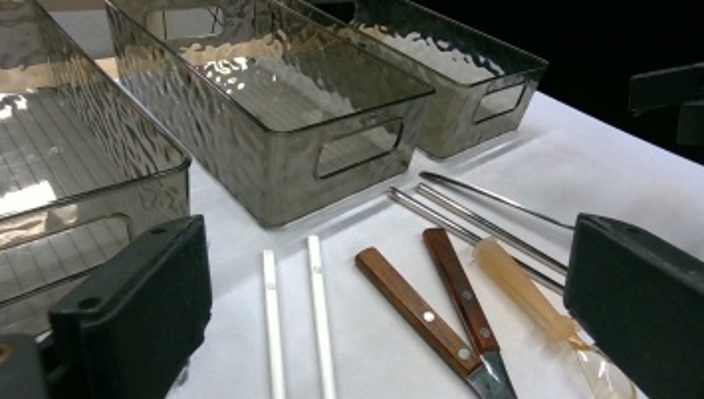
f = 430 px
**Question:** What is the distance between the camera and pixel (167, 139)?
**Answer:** It's 8.8 in away.

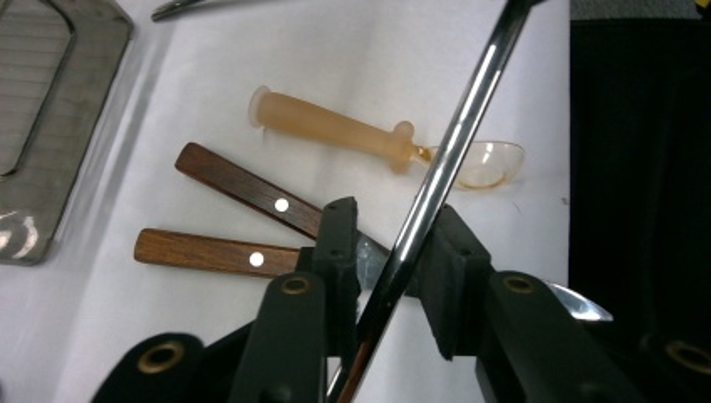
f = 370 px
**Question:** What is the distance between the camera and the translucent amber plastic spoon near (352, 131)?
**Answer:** It's 6.6 in away.

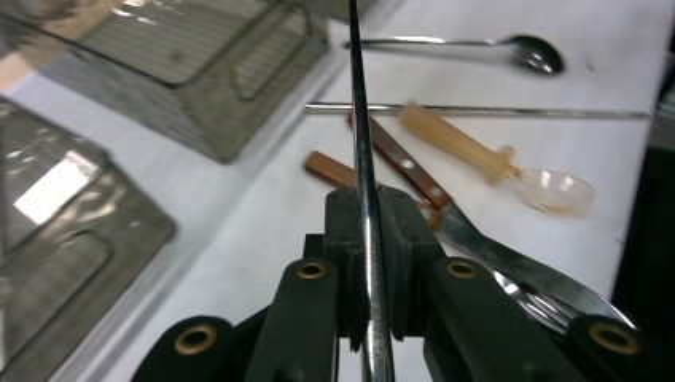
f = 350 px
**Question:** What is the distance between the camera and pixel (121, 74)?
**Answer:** It's 8.5 in away.

